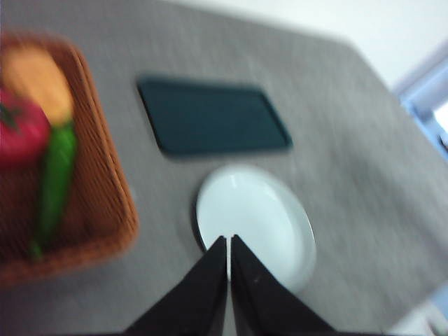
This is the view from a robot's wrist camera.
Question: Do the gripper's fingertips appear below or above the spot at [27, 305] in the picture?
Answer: above

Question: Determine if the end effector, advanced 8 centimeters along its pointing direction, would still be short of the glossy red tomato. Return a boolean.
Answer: true

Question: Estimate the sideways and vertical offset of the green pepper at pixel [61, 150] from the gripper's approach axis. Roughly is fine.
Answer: 18 centimeters left, 3 centimeters down

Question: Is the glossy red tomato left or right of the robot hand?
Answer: left

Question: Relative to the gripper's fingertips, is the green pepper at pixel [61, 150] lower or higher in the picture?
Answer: higher

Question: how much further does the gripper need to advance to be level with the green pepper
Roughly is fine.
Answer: 21 centimeters

